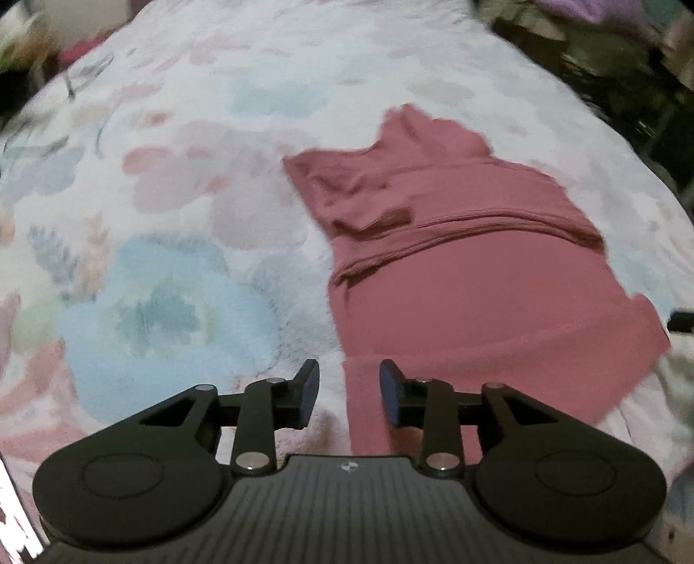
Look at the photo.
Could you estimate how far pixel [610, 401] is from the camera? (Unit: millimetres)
Maybe 205 mm.

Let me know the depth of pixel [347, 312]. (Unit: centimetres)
It's 23 cm away.

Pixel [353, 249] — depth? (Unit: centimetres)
It's about 26 cm away.

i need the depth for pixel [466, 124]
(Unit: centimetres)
Roughly 45 cm from the viewpoint.

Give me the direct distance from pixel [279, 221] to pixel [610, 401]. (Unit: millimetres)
Estimated: 335 mm.

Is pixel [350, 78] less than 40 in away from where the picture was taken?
Yes.

